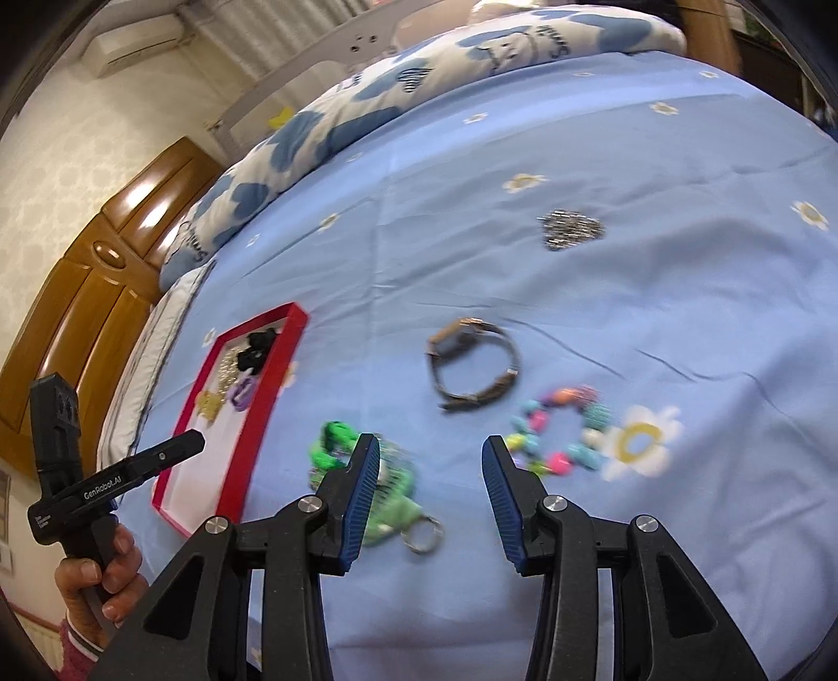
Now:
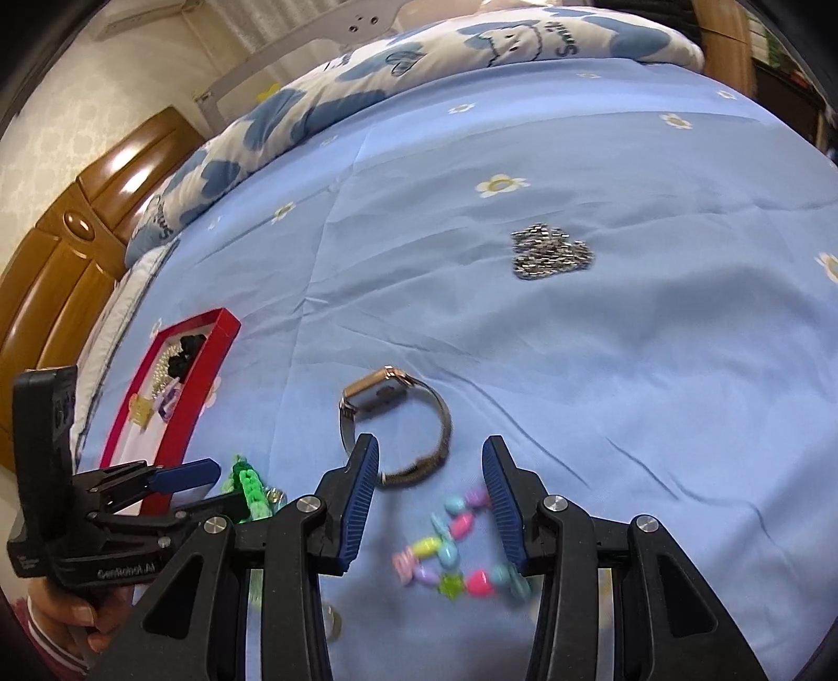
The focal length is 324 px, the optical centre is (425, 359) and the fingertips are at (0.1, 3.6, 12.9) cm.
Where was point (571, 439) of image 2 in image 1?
[609, 351]
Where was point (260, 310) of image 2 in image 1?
[328, 302]
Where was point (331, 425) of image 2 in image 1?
[419, 372]
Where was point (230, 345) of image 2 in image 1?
[302, 334]
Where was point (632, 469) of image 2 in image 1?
[656, 365]
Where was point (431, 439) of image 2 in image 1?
[502, 368]
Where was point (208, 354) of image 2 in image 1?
[282, 344]
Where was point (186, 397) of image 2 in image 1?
[264, 383]
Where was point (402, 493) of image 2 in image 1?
[488, 407]
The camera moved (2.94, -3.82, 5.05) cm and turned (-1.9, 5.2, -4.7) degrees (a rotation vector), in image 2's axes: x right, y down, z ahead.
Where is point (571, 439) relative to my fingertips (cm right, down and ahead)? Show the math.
Same point in image 1: (609, 351)
Lens distortion: large, but it has little effect on this depth
Without the rotation = (609, 351) rotated by (1.9, -5.2, 4.7) degrees = (573, 354)
Parallax in y = 354 - 439 = -85 px
Pixels from centre = 354 - 359 = -5 px
Depth = (focal length * move down - pixels from centre * move ahead) / parallax = (324 * (-3.82) - (-5) * 5.05) / (-85) = (-1237.68 - (-25.25)) / (-85) = -1212.43 / (-85) = 14.3 cm
Right of the camera ~ 7.2 cm
Down from the camera ~ 3.9 cm
From the fingertips = (right, down, depth) - fingertips = (7.2, 3.9, 14.3) - (0.1, 3.6, 12.9) = (7.1, 0.3, 1.4) cm
Would closing now pinch that exact spot? no
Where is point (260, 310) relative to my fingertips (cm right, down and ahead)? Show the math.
Same point in image 1: (328, 302)
Lens distortion: too large to triangulate
Depth by eye ~ 29.5 cm
Right of the camera ~ -16.7 cm
Down from the camera ~ -4.9 cm
From the fingertips = (right, down, depth) - fingertips = (-16.7, -4.9, 29.5) - (0.1, 3.6, 12.9) = (-16.8, -8.5, 16.6) cm
Would closing now pinch that exact spot? no
